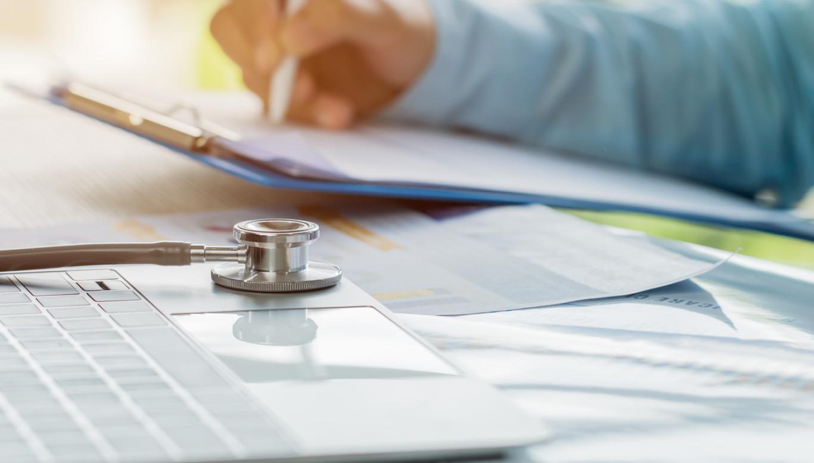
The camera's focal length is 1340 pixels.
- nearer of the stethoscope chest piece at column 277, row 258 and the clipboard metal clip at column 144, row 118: the stethoscope chest piece
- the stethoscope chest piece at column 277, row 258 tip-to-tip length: 1.9 inches
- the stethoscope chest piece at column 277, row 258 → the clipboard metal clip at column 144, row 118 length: 7.9 inches
